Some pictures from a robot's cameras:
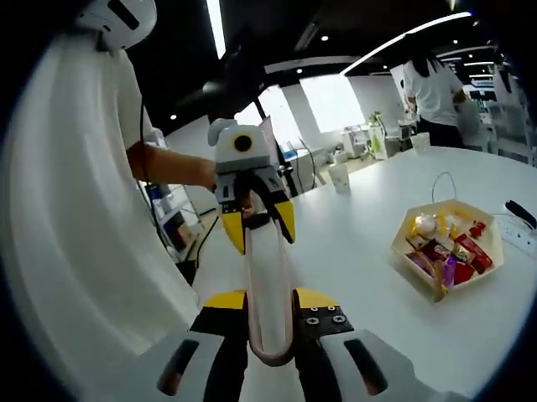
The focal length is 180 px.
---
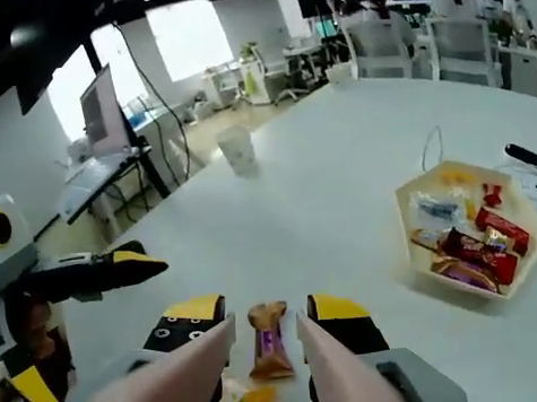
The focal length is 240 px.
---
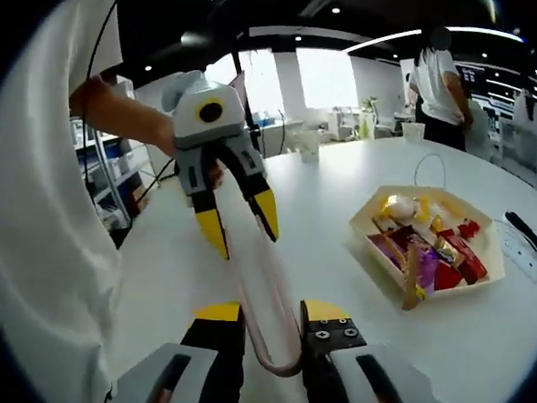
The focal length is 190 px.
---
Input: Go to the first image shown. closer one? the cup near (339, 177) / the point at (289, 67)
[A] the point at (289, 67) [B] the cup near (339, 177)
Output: [B]
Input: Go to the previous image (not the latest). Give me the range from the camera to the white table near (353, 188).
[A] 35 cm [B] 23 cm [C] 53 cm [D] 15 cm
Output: [A]
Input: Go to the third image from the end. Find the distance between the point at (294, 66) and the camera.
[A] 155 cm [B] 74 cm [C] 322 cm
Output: [C]
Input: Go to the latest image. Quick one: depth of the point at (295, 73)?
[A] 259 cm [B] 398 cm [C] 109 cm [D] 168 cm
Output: [B]
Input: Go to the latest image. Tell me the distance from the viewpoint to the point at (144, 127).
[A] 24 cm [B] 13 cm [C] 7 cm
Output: [A]
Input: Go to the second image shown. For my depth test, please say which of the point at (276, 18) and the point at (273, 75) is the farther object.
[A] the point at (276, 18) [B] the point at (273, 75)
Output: [A]
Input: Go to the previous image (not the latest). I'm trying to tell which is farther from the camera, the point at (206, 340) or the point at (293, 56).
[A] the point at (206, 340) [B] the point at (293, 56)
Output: [B]
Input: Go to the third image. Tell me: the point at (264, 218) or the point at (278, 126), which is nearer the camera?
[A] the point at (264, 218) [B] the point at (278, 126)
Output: [A]
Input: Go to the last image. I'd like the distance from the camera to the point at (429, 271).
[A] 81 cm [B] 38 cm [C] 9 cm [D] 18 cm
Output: [C]
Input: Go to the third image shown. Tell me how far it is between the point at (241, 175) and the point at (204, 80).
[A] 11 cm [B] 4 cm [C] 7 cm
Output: [A]
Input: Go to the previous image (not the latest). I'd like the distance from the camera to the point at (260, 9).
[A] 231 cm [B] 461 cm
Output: [B]
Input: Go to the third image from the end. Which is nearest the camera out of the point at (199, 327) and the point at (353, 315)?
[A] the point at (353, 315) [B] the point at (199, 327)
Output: [B]
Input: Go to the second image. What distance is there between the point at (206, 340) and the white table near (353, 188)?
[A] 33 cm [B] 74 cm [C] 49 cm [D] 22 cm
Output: [A]
